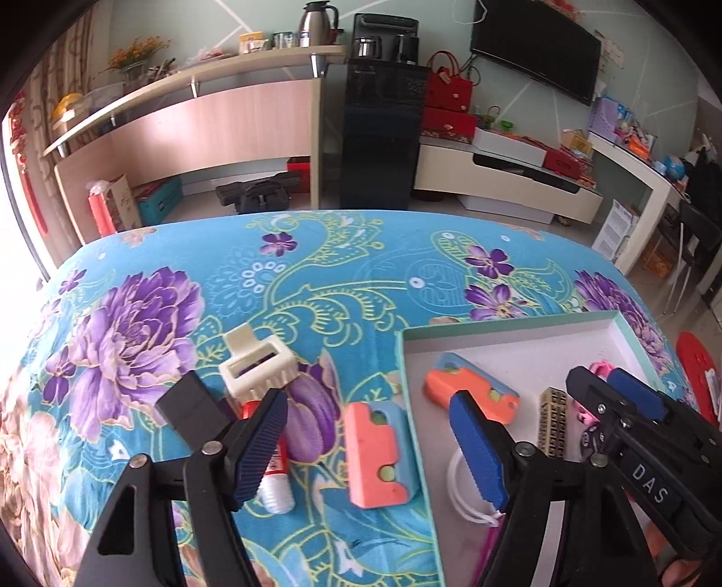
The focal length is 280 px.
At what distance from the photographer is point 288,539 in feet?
0.40

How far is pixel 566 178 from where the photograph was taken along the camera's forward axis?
1.15 m

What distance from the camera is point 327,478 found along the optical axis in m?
0.15

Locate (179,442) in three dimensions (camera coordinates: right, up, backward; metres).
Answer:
(-0.135, -0.090, -0.152)

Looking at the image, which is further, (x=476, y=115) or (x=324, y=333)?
(x=476, y=115)

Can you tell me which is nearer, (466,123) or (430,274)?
(430,274)

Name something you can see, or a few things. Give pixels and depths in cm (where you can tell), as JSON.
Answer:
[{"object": "white cable", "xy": [465, 497]}, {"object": "black block", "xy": [192, 409], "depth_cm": 14.9}, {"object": "cream plastic clip", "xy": [257, 366], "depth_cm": 17.3}]

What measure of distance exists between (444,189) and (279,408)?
1.33 metres

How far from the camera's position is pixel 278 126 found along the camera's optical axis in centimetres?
101.0

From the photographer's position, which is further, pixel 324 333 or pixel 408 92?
pixel 408 92

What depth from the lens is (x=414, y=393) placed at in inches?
7.73

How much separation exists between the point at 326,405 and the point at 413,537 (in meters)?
0.11

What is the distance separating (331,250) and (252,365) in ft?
0.52

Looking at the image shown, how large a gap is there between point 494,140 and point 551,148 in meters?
0.59

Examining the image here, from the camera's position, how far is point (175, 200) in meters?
1.24

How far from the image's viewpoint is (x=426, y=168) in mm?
1103

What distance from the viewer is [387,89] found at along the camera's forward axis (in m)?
0.80

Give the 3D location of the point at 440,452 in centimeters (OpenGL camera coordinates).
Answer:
(5.0, -9.0, -16.7)
